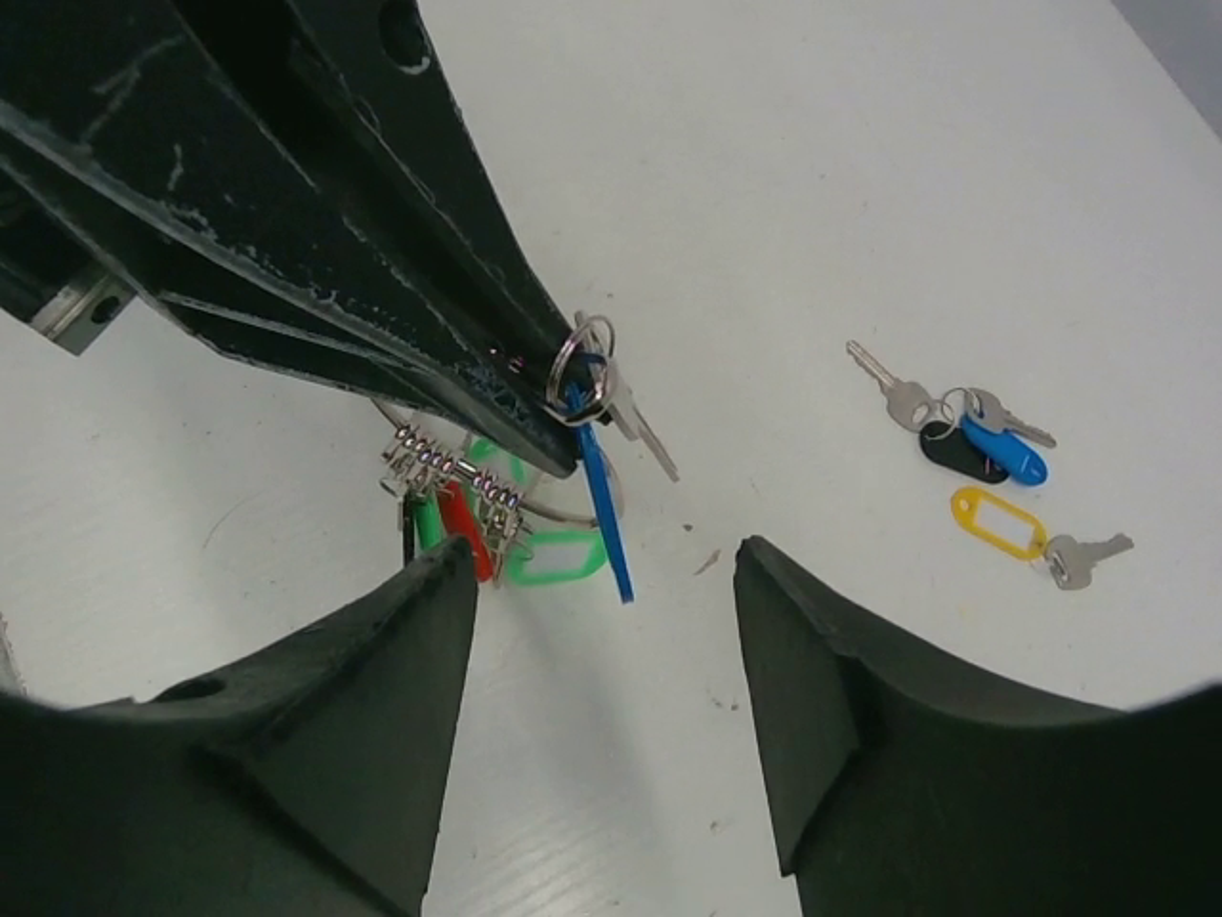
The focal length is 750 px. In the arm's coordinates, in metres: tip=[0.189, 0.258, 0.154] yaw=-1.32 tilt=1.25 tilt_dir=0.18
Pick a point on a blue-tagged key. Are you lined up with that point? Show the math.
Blue-tagged key: at (592, 457)
Going straight down, the gripper lands at: (529, 639)
Gap right in the image ≈ -0.004 m
Gap up in the image ≈ 0.017 m
Image right, in the arm's axes = (cos(yaw), sin(yaw)) = (cos(-1.32), sin(-1.32)) = (0.248, -0.969)
Image up, in the arm's axes = (-sin(yaw), cos(yaw)) = (0.969, 0.248)
Move = gap right × image right + gap up × image up = -0.004 × (0.248, -0.969) + 0.017 × (0.969, 0.248) = (0.015, 0.008) m
New position = tip + move = (0.189, 0.258) + (0.015, 0.008) = (0.204, 0.266) m
Length of the move = √(0.015² + 0.008²) = 0.017 m
Lined up (within 0.02 m)? 0.017 < 0.02, so yes
